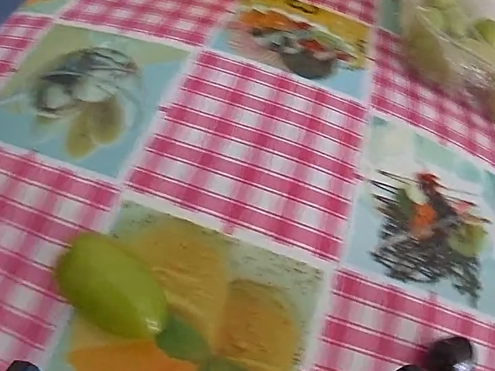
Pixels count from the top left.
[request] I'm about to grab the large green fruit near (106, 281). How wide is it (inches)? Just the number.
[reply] 1.4
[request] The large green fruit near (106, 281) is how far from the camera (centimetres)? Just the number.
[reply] 16.6
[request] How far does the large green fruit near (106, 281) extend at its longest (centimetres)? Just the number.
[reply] 5.2
